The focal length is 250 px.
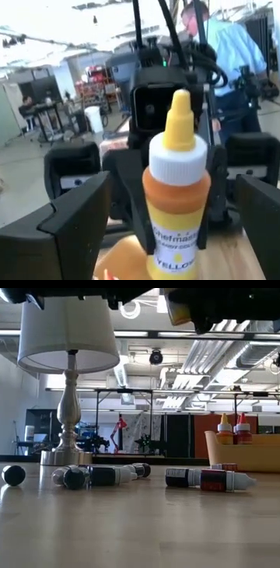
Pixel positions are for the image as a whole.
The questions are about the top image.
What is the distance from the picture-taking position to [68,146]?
0.200 meters

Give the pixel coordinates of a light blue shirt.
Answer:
(232, 53)

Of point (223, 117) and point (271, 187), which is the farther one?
point (223, 117)

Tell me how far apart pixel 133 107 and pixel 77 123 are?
218.23 inches

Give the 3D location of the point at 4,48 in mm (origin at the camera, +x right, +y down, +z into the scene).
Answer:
(-2734, -1858, 5280)

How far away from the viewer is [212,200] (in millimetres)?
191

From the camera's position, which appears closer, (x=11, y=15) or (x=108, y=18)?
(x=11, y=15)

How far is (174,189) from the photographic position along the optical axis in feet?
0.371

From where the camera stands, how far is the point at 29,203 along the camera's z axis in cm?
316.7

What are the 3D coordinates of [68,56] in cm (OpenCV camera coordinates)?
(-150.8, -176.4, 542.3)

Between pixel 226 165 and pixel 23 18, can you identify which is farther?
pixel 23 18

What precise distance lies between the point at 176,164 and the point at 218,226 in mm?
526

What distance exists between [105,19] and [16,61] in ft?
6.685

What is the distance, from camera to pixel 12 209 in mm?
3106

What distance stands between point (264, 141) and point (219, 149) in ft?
0.139

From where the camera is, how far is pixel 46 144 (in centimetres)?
561.9

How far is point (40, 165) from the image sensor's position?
4.456 meters

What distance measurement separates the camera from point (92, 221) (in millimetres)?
83
